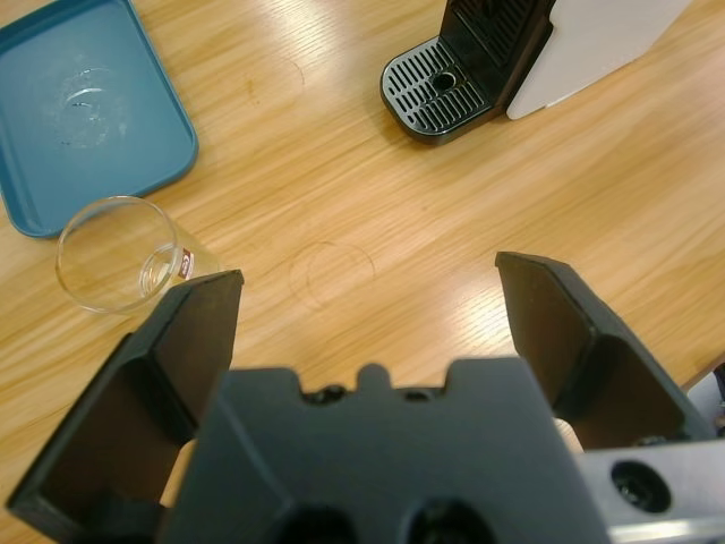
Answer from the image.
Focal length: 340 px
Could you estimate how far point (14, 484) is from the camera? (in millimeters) 249
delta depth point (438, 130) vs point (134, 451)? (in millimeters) 219
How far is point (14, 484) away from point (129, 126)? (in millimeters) 313
